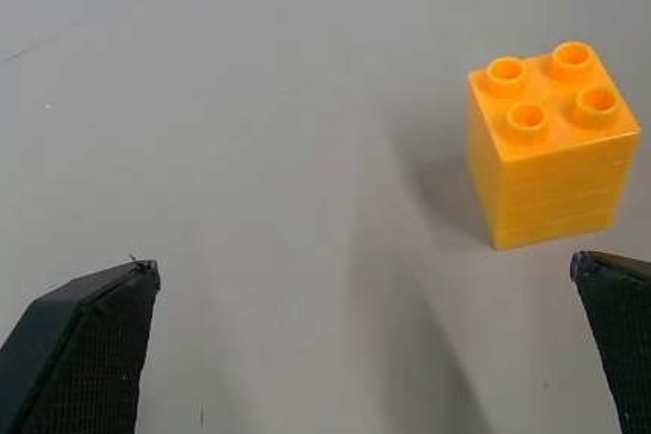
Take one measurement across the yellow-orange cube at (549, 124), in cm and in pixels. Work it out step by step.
Actual size ≈ 4.4 cm
Opposite edges: (534, 58), (574, 234)
Size in the image = √((574 − 534)² + (234 − 58)²) = 180 px
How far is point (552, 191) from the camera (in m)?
0.138
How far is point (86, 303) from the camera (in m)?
0.075
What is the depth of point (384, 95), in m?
0.192
